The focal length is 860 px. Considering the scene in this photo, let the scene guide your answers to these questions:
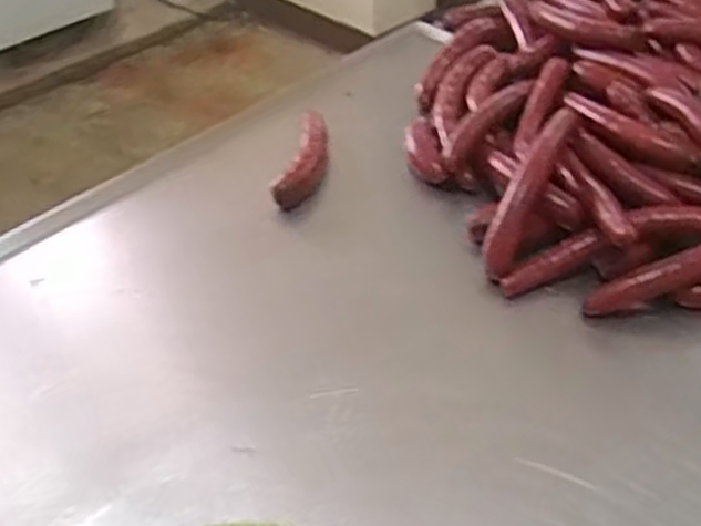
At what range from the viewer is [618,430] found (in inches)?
35.67

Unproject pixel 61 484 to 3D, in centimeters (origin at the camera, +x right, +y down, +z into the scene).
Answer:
(-27.9, 21.8, 89.8)

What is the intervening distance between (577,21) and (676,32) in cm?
15.8

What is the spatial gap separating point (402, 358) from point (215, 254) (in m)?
0.308

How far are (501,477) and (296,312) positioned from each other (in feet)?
1.106

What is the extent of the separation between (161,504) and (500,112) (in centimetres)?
72.4

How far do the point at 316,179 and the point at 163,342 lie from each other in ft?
1.115

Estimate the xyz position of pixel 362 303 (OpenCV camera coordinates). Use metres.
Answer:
(0.018, 0.051, 1.091)

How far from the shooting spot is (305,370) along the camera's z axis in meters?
1.026

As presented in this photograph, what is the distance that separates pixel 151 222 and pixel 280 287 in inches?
9.45

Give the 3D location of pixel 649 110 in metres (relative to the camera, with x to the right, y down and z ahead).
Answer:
(0.436, -0.224, 1.210)

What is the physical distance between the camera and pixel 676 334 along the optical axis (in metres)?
0.986

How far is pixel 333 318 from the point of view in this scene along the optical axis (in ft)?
3.540

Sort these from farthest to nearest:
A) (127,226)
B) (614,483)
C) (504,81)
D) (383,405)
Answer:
(504,81) → (127,226) → (383,405) → (614,483)

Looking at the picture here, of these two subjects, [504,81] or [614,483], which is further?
[504,81]

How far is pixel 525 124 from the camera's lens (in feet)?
4.121

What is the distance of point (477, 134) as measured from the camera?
1.222 meters

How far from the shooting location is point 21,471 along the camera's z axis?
92.3 centimetres

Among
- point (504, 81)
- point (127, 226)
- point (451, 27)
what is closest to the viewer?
point (127, 226)

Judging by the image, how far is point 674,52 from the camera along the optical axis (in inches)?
50.90

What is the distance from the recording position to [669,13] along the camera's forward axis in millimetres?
1345

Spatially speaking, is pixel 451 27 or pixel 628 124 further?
pixel 451 27

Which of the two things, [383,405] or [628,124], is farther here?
[628,124]
